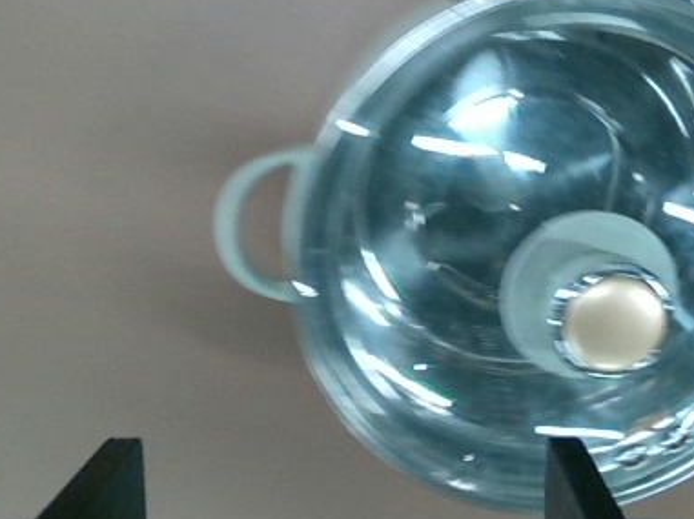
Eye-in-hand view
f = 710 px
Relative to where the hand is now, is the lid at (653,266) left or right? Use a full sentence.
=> For alignment with the lid, the direction of travel is right.
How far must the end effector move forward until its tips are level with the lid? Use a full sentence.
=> Ignoring sideways offset, the lid is ahead of the fingertips along the gripper's axis by 4.0 inches.
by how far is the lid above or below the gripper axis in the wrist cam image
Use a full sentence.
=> Measured in the wrist cam image, the lid's vertical distance from the end effector's aim line is 0.9 inches up.
